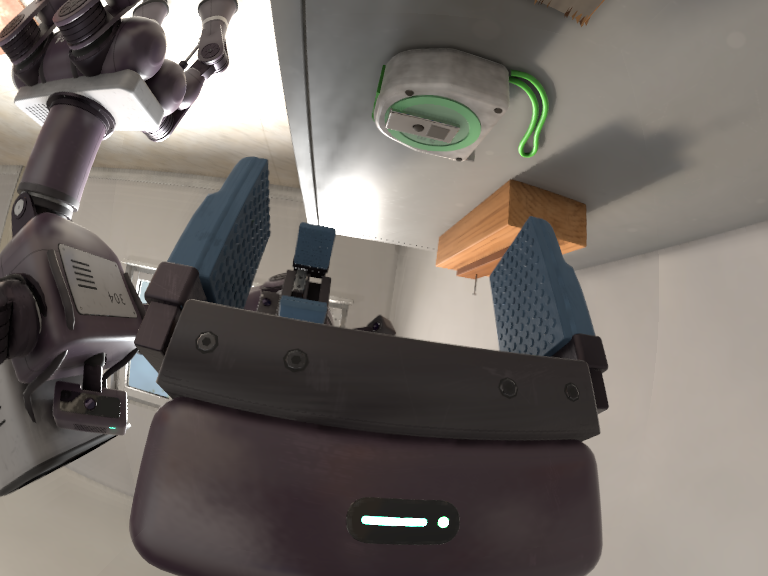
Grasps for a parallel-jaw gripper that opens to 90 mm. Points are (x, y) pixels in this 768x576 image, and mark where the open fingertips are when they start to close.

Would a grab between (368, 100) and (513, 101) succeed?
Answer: Yes

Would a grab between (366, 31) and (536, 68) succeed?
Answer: No

